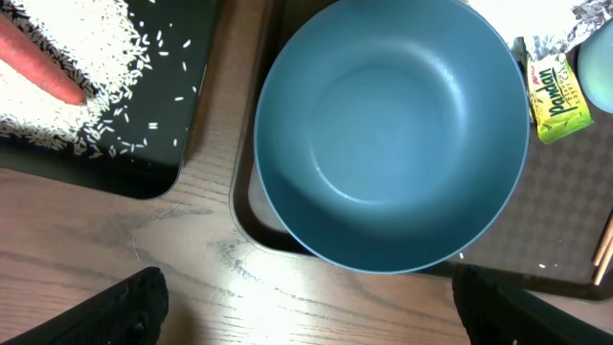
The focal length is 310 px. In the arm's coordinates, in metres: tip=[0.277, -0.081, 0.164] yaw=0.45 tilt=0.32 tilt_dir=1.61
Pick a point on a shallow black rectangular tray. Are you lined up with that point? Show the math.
Shallow black rectangular tray: at (546, 230)
Going straight down, the gripper lands at: (282, 188)
Gap right in the picture: about 0.260 m
Gap up in the picture: about -0.051 m
Picture right, in the arm's axes = (cos(yaw), sin(yaw)) = (cos(0.45), sin(0.45)) = (0.900, 0.435)
Picture up, in the arm's axes = (-sin(yaw), cos(yaw)) = (-0.435, 0.900)
Move = gap right * picture right + gap up * picture up = 0.260 * (0.900, 0.435) + (-0.051) * (-0.435, 0.900) = (0.256, 0.067) m
Target = tip + move = (0.277, -0.081) + (0.256, 0.067) = (0.533, -0.014) m
Distance to move = sqrt(0.256^2 + 0.067^2) = 0.265 m
Lined up (within 0.02 m)? 0.265 >= 0.02, so no
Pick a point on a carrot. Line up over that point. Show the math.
Carrot: at (22, 56)
Going straight down, the gripper lands at: (282, 188)
Gap right in the picture: about -0.174 m
Gap up in the picture: about 0.091 m
Picture right, in the arm's axes = (cos(yaw), sin(yaw)) = (cos(0.45), sin(0.45)) = (0.900, 0.435)
Picture up, in the arm's axes = (-sin(yaw), cos(yaw)) = (-0.435, 0.900)
Move = gap right * picture right + gap up * picture up = -0.174 * (0.900, 0.435) + 0.091 * (-0.435, 0.900) = (-0.196, 0.006) m
Target = tip + move = (0.277, -0.081) + (-0.196, 0.006) = (0.081, -0.075) m
Distance to move = sqrt((-0.196)^2 + 0.006^2) = 0.196 m
Already lined up (within 0.02 m)? 0.196 >= 0.02, so no
